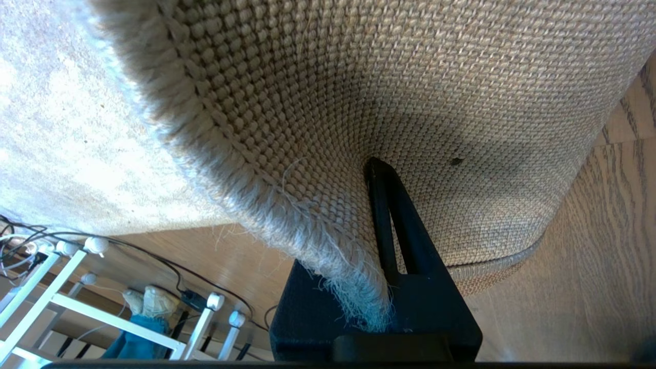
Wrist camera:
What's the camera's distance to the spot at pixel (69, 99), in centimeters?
It's roughly 40.1 cm from the lens.
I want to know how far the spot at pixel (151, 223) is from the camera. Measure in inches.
About 27.1 in.
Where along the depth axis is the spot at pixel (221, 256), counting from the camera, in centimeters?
Depth: 81.0 cm.
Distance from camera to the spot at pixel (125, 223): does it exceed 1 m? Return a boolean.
False
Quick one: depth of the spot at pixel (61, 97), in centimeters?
It's about 40.2 cm away.
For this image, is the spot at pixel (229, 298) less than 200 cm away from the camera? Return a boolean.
True
